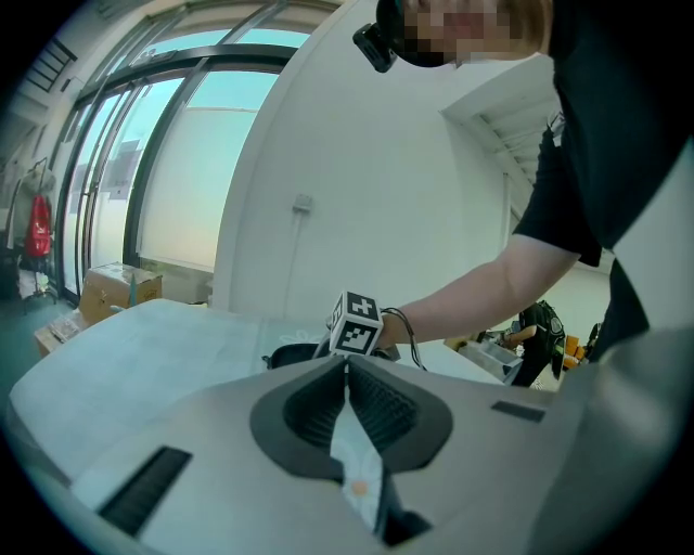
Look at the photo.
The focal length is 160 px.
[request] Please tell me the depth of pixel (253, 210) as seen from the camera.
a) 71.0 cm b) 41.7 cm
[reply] a)
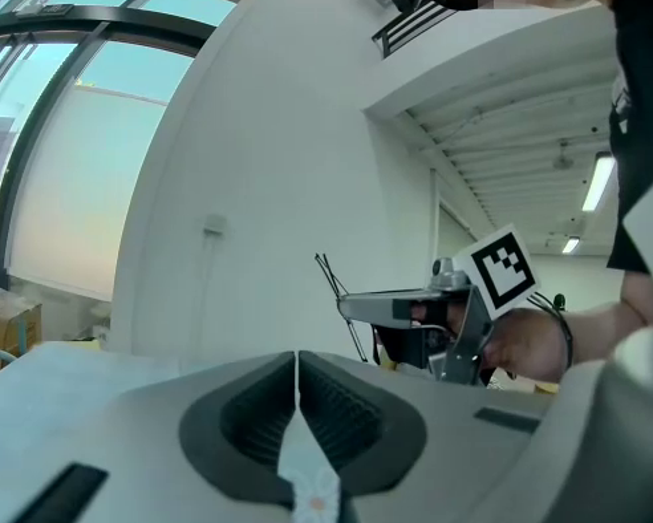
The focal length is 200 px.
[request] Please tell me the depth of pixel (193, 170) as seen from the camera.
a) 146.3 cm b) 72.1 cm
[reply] b)
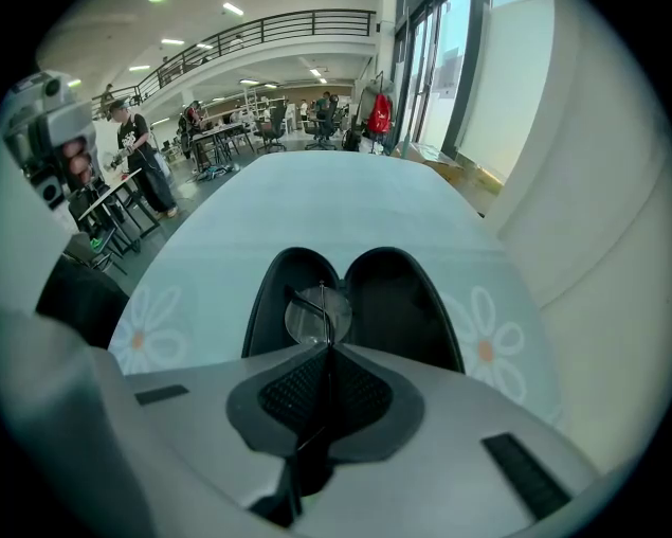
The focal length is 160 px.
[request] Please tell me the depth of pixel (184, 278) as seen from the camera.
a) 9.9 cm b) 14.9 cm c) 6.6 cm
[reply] b)
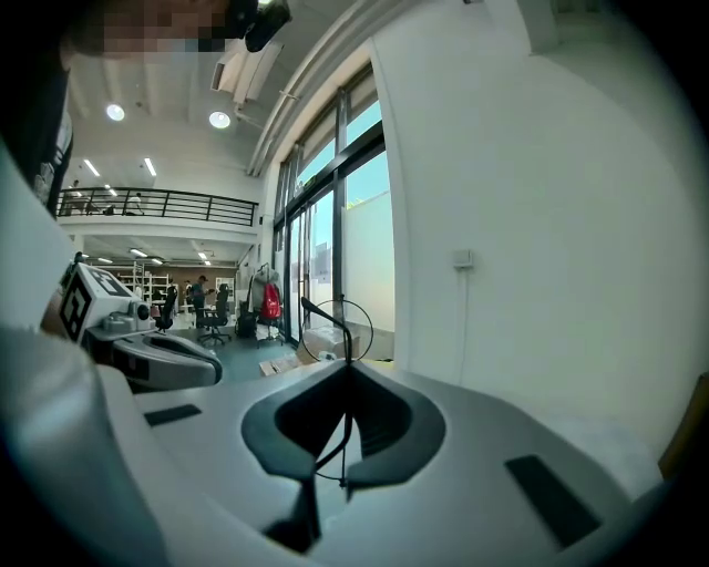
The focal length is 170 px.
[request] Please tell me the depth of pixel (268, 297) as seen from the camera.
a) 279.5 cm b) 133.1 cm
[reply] a)
